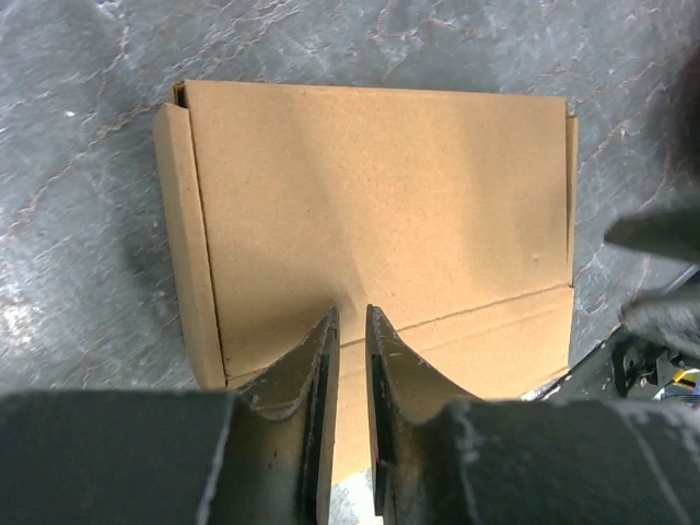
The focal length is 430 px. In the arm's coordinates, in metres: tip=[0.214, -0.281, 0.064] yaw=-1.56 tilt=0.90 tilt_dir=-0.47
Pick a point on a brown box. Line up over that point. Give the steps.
Brown box: pixel (421, 205)
Where the gripper would land: (344, 317)
Offset right in the image ~ 0.031 m
Offset up in the image ~ 0.040 m
Image right, in the arm's axes = (cos(yaw), sin(yaw)) = (cos(-1.56), sin(-1.56)) = (0.011, -1.000)
Image up, in the arm's axes = (-sin(yaw), cos(yaw)) = (1.000, 0.011)
Move = offset right * image right + offset up * image up = 0.031 * (0.011, -1.000) + 0.040 * (1.000, 0.011) = (0.040, -0.031) m
Goal = tip + move = (0.214, -0.281) + (0.040, -0.031) = (0.254, -0.312) m
Length of the move = sqrt(0.040**2 + (-0.031)**2) = 0.051 m
Lined up before moving (within 0.02 m)? 0.051 >= 0.02, so no
